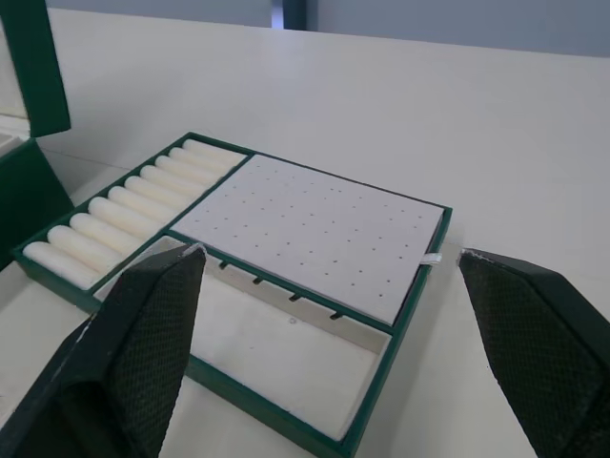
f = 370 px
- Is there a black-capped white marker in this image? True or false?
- false
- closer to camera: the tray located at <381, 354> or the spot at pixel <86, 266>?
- the tray located at <381, 354>
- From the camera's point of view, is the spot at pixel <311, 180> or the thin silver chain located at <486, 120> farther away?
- no thin silver chain visible
